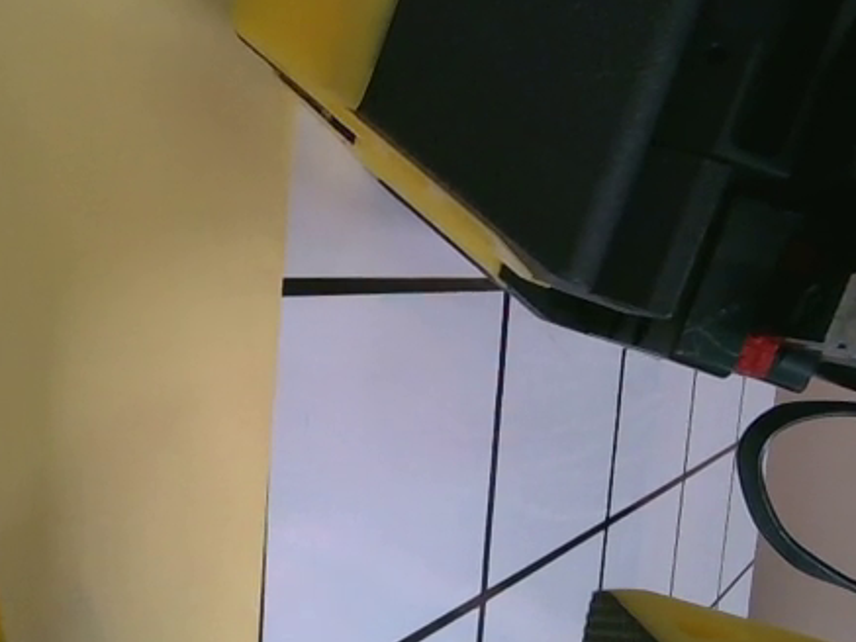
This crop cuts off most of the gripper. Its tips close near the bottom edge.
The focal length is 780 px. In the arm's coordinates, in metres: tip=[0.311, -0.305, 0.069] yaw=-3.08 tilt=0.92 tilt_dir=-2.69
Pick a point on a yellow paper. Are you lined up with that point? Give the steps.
Yellow paper: at (93, 132)
Where the gripper would land if lowered vertically: (88, 516)
Offset right in the image: about 0.006 m
Offset up in the image: about 0.062 m
Image right, in the arm's axes = (cos(yaw), sin(yaw)) = (cos(-3.08), sin(-3.08)) = (-0.998, -0.062)
Image up, in the arm's axes = (-sin(yaw), cos(yaw)) = (0.062, -0.998)
Move = offset right * image right + offset up * image up = 0.006 * (-0.998, -0.062) + 0.062 * (0.062, -0.998) = (-0.002, -0.062) m
Goal = tip + move = (0.311, -0.305) + (-0.002, -0.062) = (0.309, -0.367) m
Length of the move = sqrt((-0.002)^2 + (-0.062)^2) = 0.062 m
Lined up (within 0.02 m)? 0.062 >= 0.02, so no
